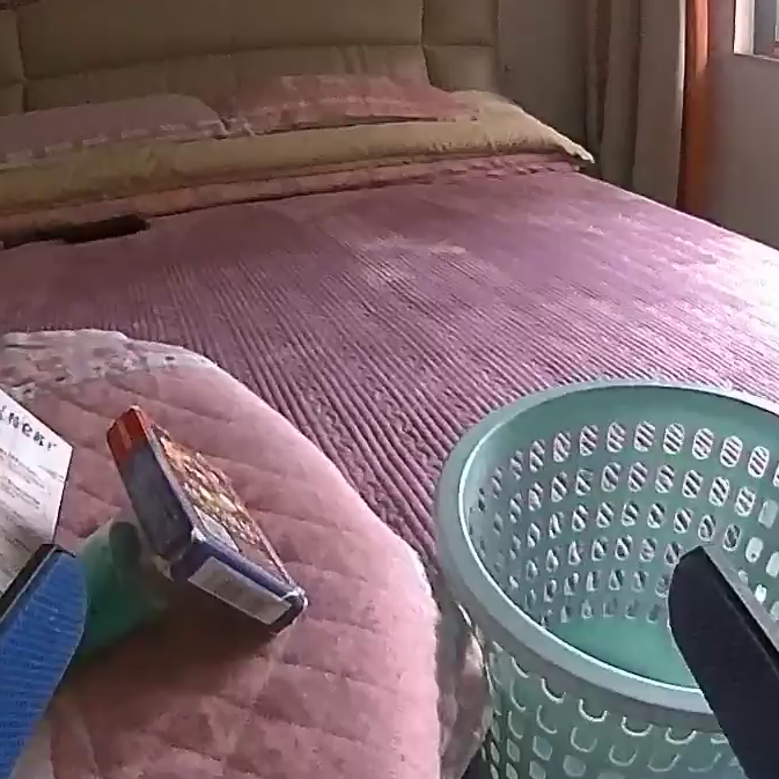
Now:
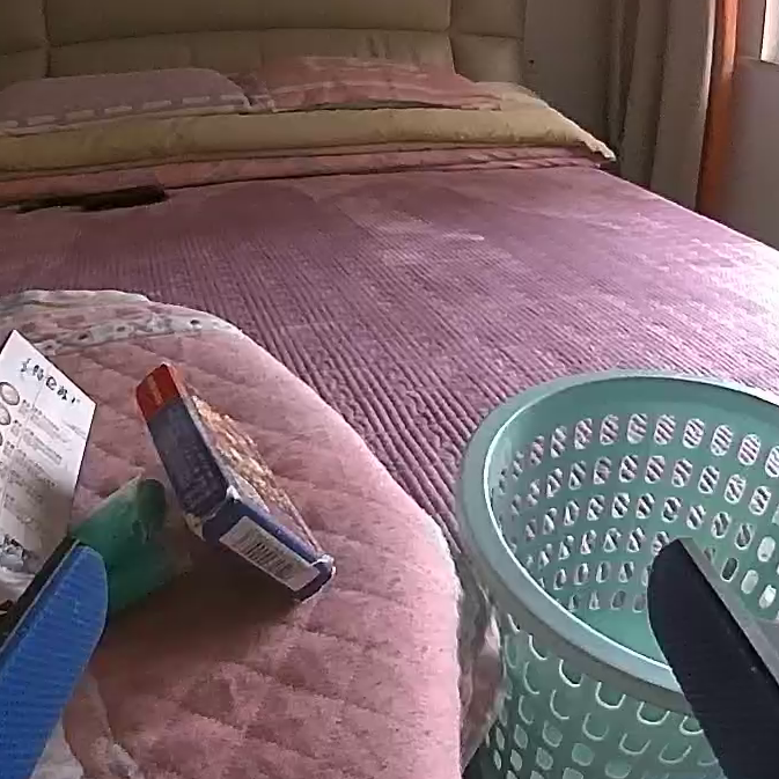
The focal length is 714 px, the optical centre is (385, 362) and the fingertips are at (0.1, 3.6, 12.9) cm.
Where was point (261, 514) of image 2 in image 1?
[227, 552]
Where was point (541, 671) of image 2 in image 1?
[525, 688]
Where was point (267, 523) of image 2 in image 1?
[234, 561]
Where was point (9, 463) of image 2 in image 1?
out of view
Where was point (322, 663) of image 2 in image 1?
[298, 694]
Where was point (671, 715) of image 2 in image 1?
[655, 727]
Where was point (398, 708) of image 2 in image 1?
[375, 735]
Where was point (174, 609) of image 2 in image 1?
[152, 647]
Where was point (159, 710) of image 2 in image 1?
[142, 744]
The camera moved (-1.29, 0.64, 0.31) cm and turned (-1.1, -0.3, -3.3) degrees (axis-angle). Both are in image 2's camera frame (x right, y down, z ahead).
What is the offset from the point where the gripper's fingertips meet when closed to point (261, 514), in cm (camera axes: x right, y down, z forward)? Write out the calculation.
Same point in image 1: (227, 552)
Lens distortion: too large to triangulate
Depth: about 20.6 cm
Right of the camera: about -3.7 cm
Down from the camera: about 4.5 cm
Offset = (right, down, depth) - fingertips = (-3.7, 4.5, 20.6) - (0.1, 3.6, 12.9) = (-3.8, 0.9, 7.7) cm
Between the fingers? no
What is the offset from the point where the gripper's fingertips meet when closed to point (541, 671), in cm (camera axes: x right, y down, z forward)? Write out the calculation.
Same point in image 1: (525, 688)
Lens distortion: large, but it mostly cancels out here
Without the rotation = (525, 688) rotated by (1.1, 0.3, 3.3) degrees = (509, 679)
Disparity in x = 509 - 541 = -32 px
Pixels from centre = 509 - 385 = 124 px
Depth = (focal length * move right - pixels from centre * move ahead) / disparity = (714 * (-1.29) - 124 * 0.31) / (-32) = (-921.06 - 38.44) / (-32) = -959.5 / (-32) = 30.0 cm
Right of the camera: about 7.2 cm
Down from the camera: about 14.2 cm
Offset = (right, down, depth) - fingertips = (7.2, 14.2, 30.0) - (0.1, 3.6, 12.9) = (7.1, 10.6, 17.1) cm
Between the fingers? no
